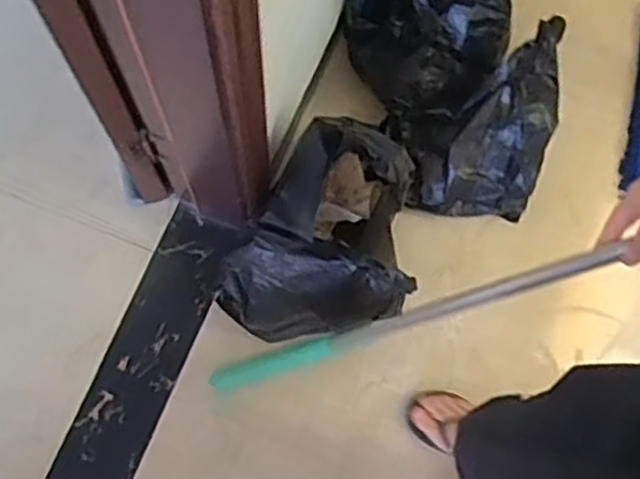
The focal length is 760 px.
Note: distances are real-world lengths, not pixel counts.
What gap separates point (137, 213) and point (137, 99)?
425mm

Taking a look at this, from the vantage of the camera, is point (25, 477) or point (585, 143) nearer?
point (25, 477)

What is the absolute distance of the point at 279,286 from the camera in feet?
3.880

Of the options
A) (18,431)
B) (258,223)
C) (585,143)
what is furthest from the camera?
(585,143)

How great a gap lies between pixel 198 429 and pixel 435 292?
47.3cm

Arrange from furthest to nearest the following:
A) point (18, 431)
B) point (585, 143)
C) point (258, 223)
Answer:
point (585, 143) > point (18, 431) > point (258, 223)

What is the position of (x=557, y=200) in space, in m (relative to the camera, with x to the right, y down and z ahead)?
(0.444, -0.073, 1.409)

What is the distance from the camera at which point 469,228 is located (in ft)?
4.547

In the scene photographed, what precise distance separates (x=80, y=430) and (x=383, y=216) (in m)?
0.641

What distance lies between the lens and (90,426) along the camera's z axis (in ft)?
4.292

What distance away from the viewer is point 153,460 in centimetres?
126.9

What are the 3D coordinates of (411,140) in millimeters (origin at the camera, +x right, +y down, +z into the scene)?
(163, -178, 1349)

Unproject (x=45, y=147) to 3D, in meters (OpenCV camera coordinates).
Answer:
(-0.498, -0.167, 1.378)

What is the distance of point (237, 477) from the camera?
1271mm

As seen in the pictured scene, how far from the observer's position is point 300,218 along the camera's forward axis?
3.765ft

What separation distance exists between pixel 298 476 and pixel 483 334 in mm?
411

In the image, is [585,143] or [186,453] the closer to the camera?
[186,453]

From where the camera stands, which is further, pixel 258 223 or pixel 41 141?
pixel 41 141

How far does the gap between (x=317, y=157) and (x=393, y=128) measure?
25.0 centimetres

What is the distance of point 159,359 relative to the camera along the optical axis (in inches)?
52.16

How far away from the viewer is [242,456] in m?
1.276

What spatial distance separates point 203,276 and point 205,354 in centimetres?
15.4

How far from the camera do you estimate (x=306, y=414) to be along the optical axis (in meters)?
1.288
